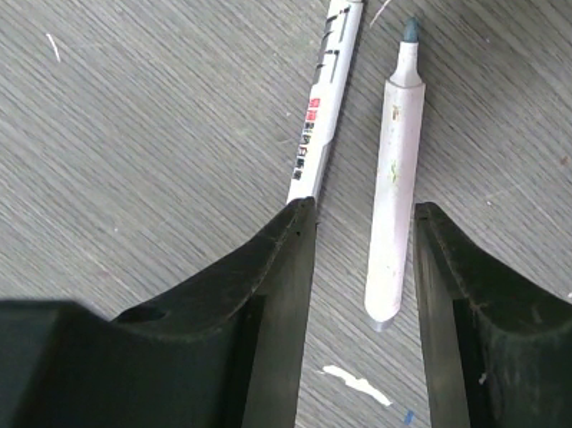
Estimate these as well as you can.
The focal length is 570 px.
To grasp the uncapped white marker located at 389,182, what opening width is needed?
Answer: About 1.2 cm.
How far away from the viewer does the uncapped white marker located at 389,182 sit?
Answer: About 18.7 cm.
